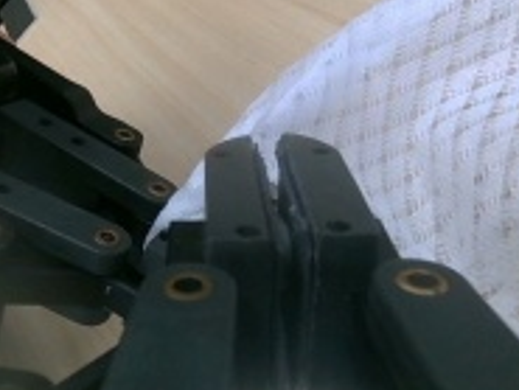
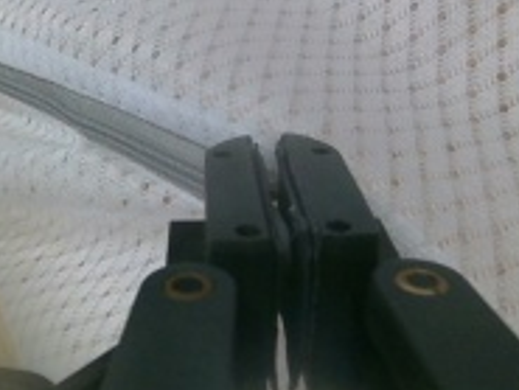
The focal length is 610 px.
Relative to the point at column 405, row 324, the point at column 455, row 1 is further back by 9 centimetres.
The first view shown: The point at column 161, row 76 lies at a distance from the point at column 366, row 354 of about 20 centimetres.
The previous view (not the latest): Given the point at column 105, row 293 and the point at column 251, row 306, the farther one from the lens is the point at column 105, row 293.
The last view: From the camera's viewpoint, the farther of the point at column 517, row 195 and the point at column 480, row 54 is the point at column 480, row 54.
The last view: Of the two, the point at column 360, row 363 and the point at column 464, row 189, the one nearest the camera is the point at column 360, row 363.
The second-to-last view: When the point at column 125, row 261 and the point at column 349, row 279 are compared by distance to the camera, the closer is the point at column 349, row 279.
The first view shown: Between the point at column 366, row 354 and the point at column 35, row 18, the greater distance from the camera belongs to the point at column 35, row 18.
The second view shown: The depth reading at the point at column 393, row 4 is 16 centimetres.
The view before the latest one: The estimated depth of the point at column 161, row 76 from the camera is 25 centimetres.
